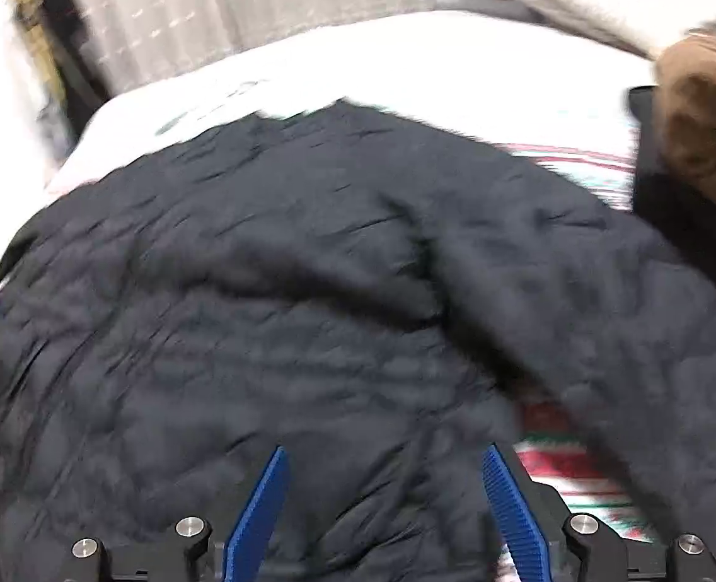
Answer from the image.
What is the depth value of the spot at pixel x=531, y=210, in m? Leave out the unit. 0.239
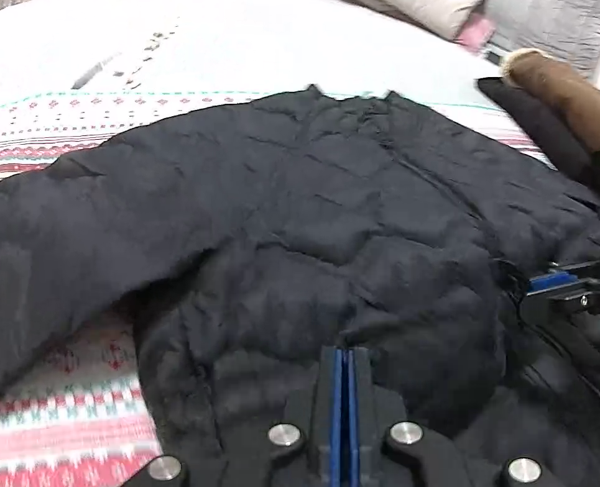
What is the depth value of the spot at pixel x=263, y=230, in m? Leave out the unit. 0.229
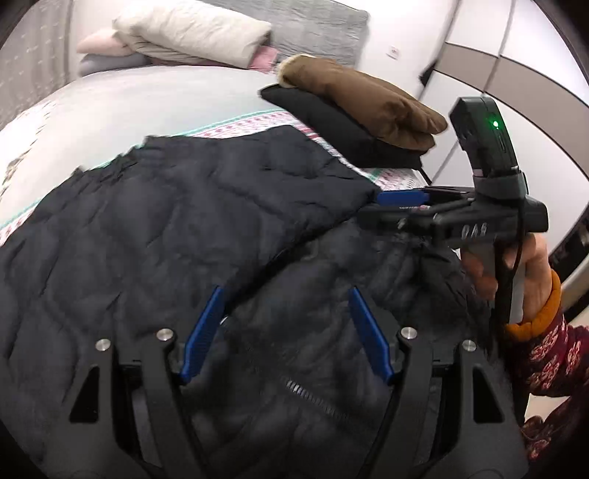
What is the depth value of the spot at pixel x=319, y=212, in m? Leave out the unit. 0.237
